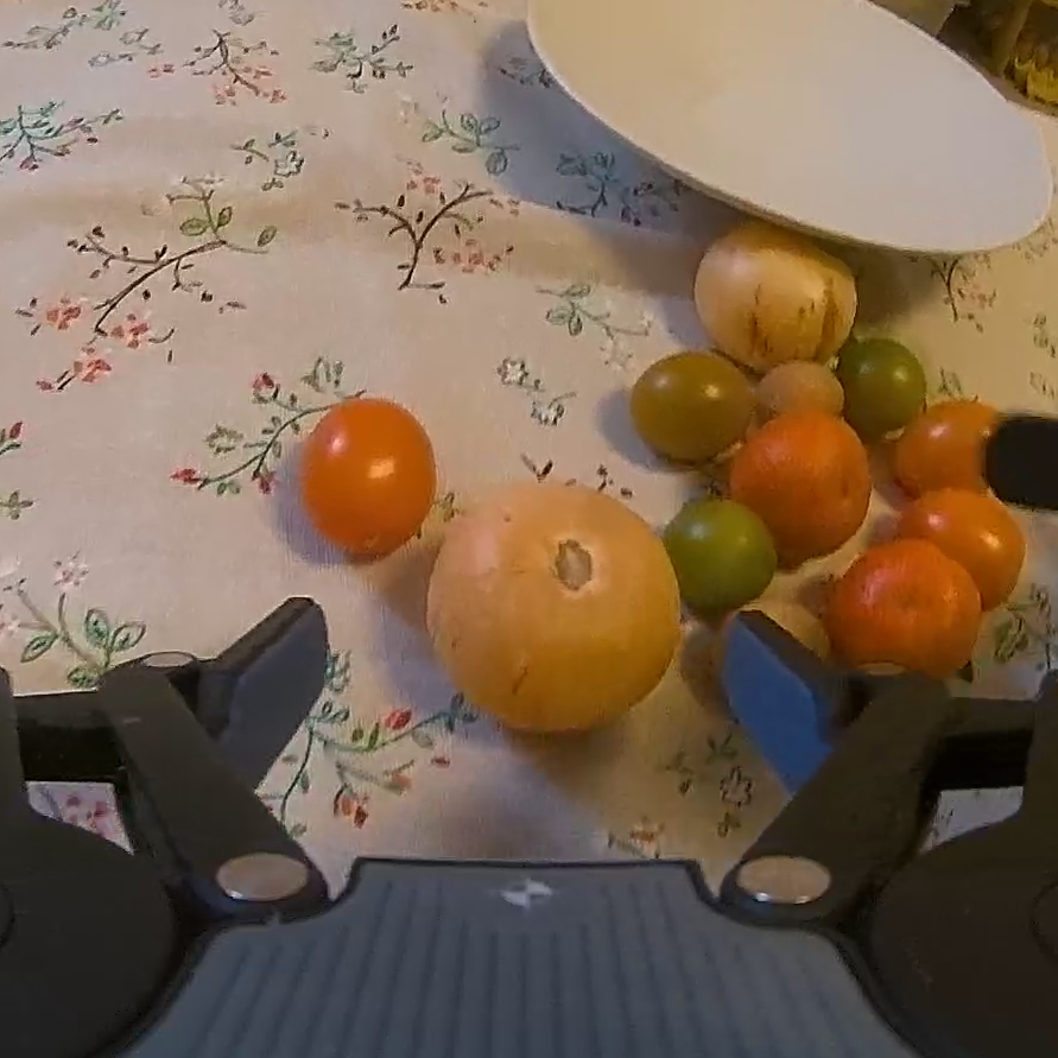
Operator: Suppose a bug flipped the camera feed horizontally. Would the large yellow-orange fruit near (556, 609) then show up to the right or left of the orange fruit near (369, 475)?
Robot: Left.
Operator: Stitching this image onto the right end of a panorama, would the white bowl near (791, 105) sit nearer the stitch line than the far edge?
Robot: No.
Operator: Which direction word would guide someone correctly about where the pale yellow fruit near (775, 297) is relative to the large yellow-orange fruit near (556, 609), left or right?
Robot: Right.
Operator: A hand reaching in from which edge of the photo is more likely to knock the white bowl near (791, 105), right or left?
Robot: Right.
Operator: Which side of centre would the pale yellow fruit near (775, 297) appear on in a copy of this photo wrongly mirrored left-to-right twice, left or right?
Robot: Right.
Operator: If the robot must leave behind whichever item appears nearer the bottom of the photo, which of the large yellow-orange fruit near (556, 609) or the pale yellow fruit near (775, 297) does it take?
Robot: The pale yellow fruit.
